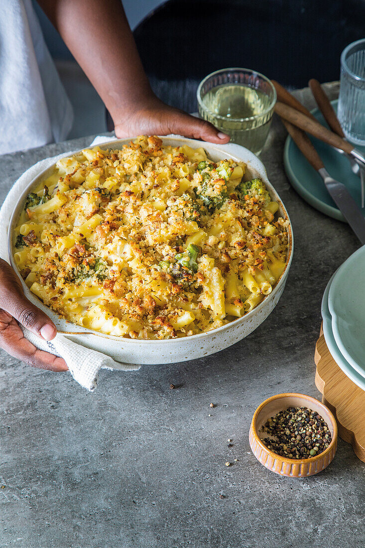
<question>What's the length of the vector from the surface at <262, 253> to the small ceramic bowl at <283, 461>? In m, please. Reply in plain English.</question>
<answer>Taking depth into account, the surface at <262, 253> and the small ceramic bowl at <283, 461> are 0.196 metres apart.</answer>
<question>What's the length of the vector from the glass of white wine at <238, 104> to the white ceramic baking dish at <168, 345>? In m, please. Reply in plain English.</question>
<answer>Taking depth into account, the glass of white wine at <238, 104> and the white ceramic baking dish at <168, 345> are 0.409 metres apart.</answer>
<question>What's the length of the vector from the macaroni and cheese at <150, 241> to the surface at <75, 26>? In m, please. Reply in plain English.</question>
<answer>Taking depth into account, the macaroni and cheese at <150, 241> and the surface at <75, 26> are 0.359 metres apart.</answer>
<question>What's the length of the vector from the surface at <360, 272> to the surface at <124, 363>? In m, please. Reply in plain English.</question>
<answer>Taking depth into account, the surface at <360, 272> and the surface at <124, 363> are 0.250 metres apart.</answer>
